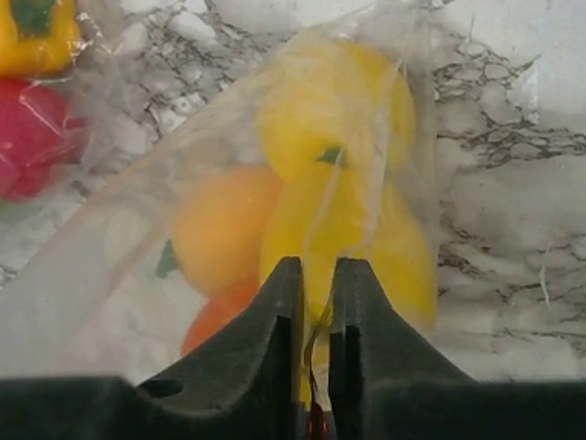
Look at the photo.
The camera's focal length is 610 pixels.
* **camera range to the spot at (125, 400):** 35 mm
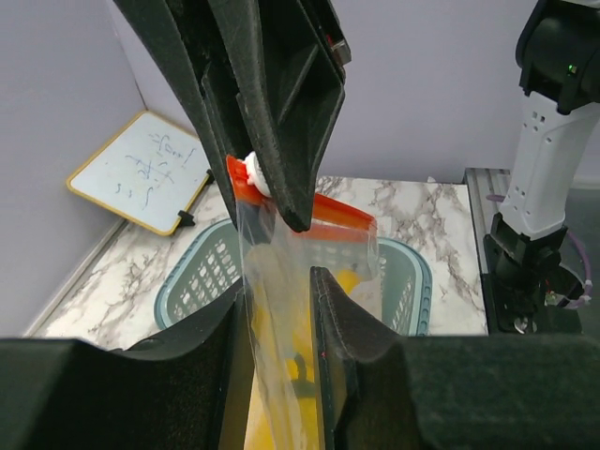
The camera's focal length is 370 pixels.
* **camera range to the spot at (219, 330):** 86 mm
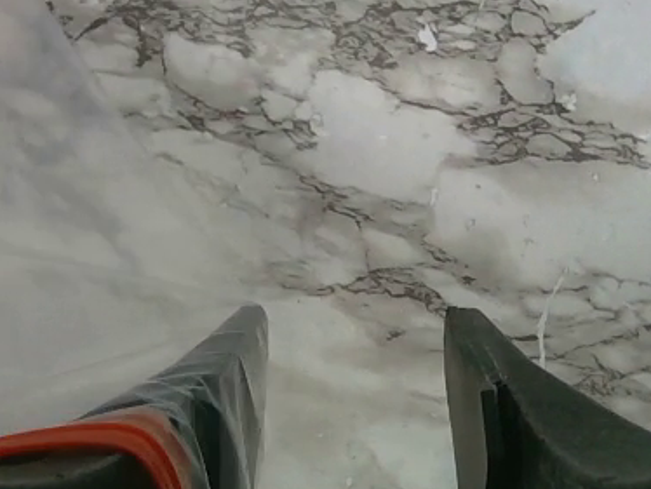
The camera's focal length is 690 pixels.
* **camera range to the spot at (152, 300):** 287 mm
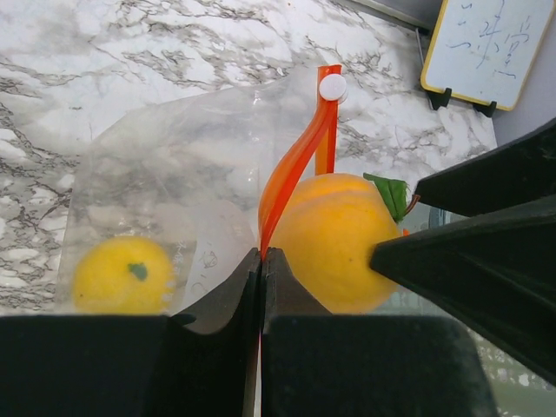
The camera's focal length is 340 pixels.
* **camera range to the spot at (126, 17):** 361 mm
